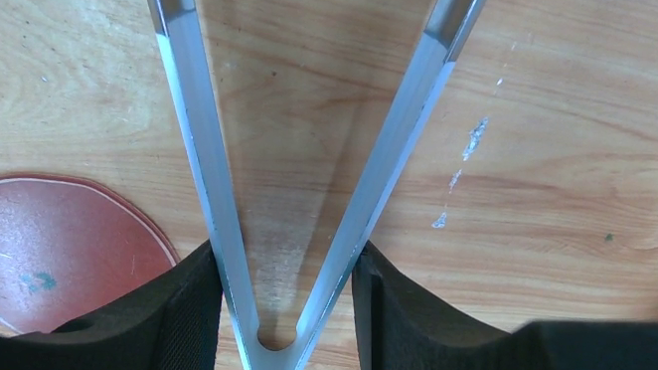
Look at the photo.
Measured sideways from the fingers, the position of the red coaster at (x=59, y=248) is 3.3 in left.
